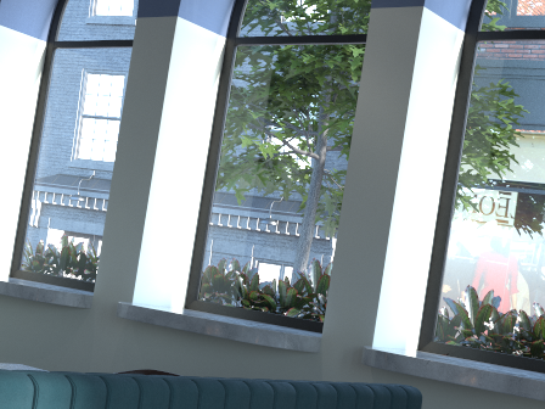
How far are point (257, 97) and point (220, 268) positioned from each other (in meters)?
1.04

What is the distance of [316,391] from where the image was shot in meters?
3.10

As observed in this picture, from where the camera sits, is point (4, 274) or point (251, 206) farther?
point (4, 274)

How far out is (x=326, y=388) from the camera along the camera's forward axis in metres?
3.14

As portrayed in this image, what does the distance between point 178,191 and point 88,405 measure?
13.5 feet

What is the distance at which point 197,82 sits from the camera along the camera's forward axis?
649cm

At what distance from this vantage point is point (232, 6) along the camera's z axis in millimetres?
6671

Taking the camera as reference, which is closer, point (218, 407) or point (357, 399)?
point (218, 407)

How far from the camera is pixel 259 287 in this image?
20.6 feet

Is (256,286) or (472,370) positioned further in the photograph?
(256,286)

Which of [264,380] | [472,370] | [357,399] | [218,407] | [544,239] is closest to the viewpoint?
[218,407]

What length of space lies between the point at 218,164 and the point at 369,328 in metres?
1.76

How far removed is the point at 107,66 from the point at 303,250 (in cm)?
208

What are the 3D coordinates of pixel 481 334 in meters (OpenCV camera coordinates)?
(1.05, 0.65, 5.47)

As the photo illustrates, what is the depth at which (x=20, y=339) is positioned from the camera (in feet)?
21.8

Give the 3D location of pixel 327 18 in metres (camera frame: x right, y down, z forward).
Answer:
(0.32, -1.07, 6.29)

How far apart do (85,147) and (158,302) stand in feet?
4.78

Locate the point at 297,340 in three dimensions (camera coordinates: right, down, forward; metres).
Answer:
(0.12, 0.67, 5.30)

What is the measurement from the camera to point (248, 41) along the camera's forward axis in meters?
6.57

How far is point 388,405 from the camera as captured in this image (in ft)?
11.3

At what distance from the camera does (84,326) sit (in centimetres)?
635

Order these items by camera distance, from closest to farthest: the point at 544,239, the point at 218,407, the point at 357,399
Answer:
the point at 218,407
the point at 357,399
the point at 544,239

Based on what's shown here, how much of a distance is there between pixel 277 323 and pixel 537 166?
66.8 inches
